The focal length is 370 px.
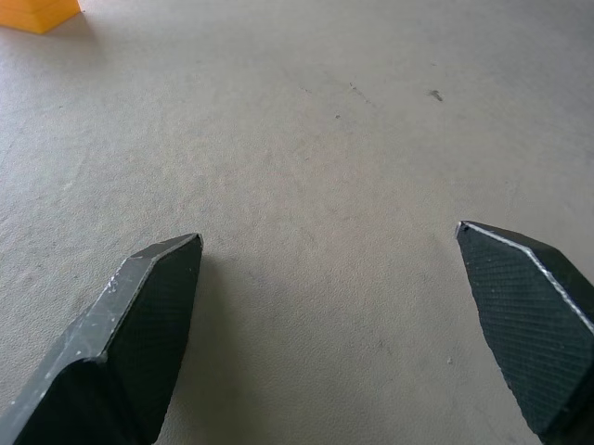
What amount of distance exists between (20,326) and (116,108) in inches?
3.64

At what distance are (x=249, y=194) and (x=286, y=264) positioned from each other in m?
0.030

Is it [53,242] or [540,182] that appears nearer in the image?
[53,242]

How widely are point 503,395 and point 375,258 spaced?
4.6 centimetres

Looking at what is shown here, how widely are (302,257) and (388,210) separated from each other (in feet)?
0.117

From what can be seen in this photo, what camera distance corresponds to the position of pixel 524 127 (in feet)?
0.539

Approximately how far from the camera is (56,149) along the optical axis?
0.127 metres

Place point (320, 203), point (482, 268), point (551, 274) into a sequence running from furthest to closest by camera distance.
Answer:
1. point (320, 203)
2. point (482, 268)
3. point (551, 274)

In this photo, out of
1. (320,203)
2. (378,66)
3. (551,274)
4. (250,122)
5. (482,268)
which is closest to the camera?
(551,274)

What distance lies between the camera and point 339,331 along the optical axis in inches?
3.70

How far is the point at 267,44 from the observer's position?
19.2cm

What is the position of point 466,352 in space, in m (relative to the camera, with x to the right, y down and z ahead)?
(0.043, 0.033, 0.093)

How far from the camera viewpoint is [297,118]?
152 mm

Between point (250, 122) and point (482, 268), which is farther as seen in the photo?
point (250, 122)

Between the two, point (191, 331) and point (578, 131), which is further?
point (578, 131)

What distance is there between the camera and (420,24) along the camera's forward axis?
0.228 meters

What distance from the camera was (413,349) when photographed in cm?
9.3

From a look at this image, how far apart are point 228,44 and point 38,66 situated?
3.42 inches

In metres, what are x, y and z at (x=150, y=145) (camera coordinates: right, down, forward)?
(-0.053, -0.028, 0.133)

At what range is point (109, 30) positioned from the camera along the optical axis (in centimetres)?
18.8

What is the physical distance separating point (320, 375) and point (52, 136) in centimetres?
12.4

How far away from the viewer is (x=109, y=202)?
11.4 centimetres

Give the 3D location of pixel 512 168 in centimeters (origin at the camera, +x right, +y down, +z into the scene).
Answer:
(8.5, -2.2, 14.4)
